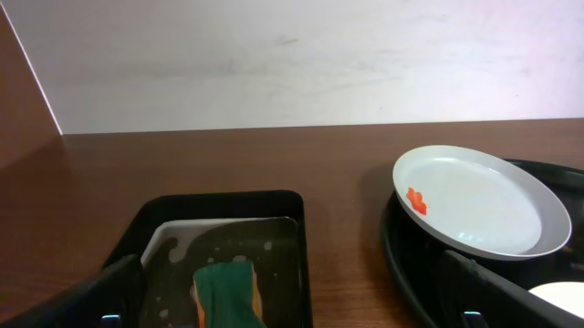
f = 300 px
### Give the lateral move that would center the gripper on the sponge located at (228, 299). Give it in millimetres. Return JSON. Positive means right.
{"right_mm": -54}

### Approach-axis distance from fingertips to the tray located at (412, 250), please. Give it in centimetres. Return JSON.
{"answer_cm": 16.7}

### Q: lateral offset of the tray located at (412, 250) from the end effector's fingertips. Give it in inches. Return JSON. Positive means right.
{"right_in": 4.9}

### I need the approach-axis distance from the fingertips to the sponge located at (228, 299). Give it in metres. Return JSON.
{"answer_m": 0.102}

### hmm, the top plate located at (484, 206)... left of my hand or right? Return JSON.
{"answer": "right"}

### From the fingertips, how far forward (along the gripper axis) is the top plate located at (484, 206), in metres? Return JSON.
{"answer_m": 0.232}

